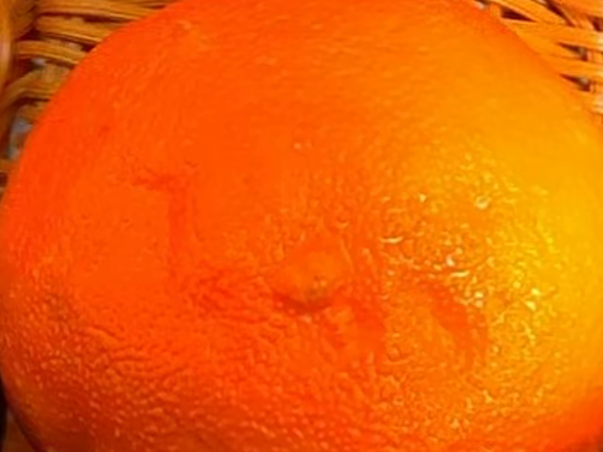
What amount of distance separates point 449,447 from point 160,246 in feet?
0.11

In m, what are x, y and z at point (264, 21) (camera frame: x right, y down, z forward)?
(-0.004, -0.020, 0.094)

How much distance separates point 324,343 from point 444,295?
0.038ft

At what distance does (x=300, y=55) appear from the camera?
0.09 m

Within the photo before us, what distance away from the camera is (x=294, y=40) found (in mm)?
92

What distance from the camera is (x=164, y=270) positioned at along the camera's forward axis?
0.09 metres

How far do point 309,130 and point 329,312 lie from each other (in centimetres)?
1.7

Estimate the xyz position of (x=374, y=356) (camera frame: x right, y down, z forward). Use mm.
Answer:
(6, 12, 83)

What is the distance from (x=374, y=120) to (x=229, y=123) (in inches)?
0.53

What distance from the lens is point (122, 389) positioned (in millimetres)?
87

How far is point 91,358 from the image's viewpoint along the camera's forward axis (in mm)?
87

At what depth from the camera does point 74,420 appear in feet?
0.29

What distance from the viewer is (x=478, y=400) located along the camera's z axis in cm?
8.5

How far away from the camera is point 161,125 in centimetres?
9.0

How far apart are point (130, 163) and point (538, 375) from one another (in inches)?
1.71

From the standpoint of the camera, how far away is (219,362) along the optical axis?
0.275ft

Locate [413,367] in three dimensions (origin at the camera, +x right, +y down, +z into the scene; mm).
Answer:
(10, 13, 83)
